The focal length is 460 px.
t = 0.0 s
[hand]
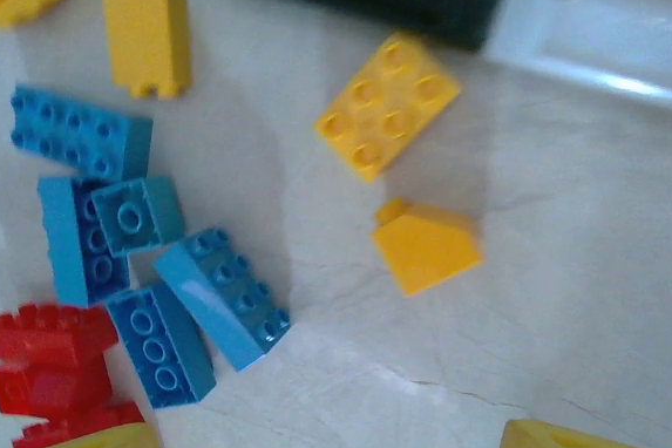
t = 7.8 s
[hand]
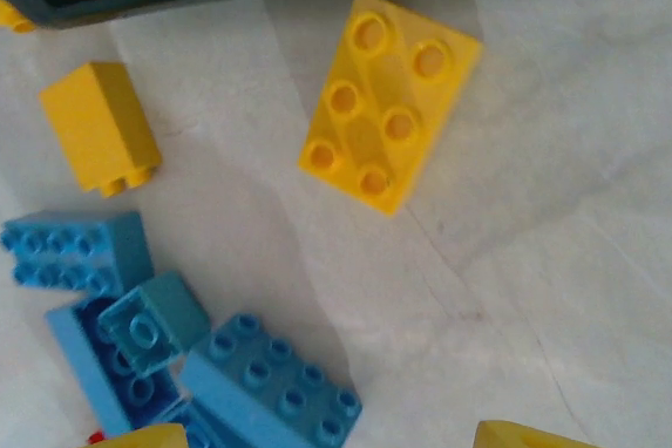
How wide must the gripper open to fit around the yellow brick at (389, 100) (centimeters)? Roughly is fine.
3cm
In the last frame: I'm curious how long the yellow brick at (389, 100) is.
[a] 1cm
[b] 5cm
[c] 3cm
[b] 5cm
